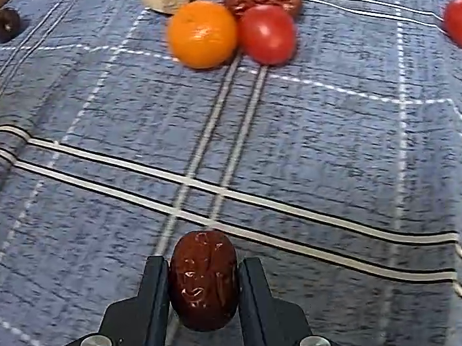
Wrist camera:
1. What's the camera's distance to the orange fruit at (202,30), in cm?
Maybe 18.4 cm.
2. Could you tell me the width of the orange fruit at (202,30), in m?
Looks like 0.035 m.
